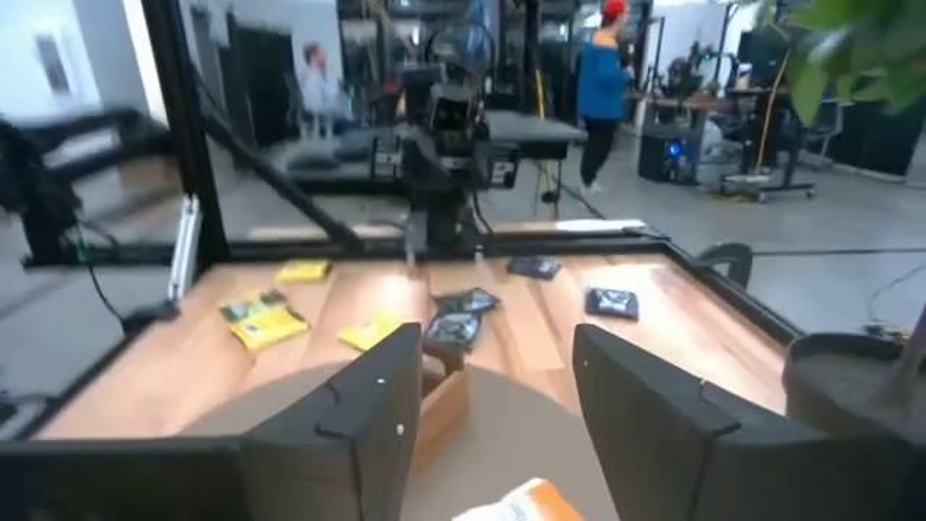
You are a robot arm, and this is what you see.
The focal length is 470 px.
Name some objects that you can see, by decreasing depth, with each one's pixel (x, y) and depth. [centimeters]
1. black computer tower: [661, 155], 479.2 cm
2. black snack packet: [536, 268], 70.8 cm
3. yellow snack packet: [294, 271], 70.1 cm
4. black snack packet: [473, 300], 60.7 cm
5. black snack packet: [599, 301], 60.4 cm
6. yellow snack packet: [264, 320], 55.8 cm
7. black snack packet: [452, 330], 53.4 cm
8. wooden box: [446, 398], 36.6 cm
9. dark plant pot: [834, 384], 31.5 cm
10. green leafy plant: [871, 49], 20.2 cm

